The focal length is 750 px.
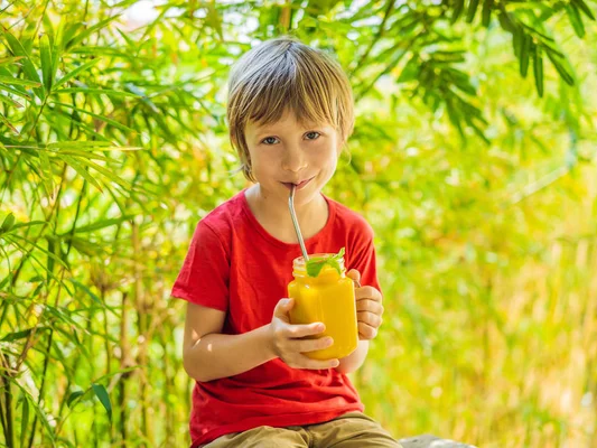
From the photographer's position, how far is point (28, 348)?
1.09 m

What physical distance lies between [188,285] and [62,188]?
33 cm

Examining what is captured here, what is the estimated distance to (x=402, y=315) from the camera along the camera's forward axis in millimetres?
2064

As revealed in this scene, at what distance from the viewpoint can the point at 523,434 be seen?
2286 mm

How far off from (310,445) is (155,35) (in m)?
0.89

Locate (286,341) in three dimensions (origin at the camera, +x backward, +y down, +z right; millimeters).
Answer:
(-910, 142, -15)

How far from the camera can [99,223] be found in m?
1.24

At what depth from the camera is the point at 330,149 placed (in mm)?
1041

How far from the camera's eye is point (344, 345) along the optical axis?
91 centimetres

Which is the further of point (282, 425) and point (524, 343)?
point (524, 343)

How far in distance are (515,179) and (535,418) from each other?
2.34 ft

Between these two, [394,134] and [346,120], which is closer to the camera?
[346,120]

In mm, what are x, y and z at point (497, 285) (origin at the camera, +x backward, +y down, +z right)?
(-2315, 189, 617)

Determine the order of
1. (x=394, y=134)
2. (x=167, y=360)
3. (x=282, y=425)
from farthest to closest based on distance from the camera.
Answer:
1. (x=394, y=134)
2. (x=167, y=360)
3. (x=282, y=425)

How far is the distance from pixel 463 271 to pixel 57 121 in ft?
4.50

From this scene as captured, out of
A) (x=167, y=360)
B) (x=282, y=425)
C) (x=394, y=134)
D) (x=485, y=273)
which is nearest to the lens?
(x=282, y=425)

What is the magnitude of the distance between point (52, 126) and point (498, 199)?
1.45 metres

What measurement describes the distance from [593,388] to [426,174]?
3.02ft

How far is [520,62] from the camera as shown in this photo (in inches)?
51.4

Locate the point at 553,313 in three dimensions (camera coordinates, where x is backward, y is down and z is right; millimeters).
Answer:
(-2267, 270, 773)

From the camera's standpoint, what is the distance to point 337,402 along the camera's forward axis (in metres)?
1.11

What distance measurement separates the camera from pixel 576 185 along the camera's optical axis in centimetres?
226

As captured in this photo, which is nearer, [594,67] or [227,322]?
[227,322]
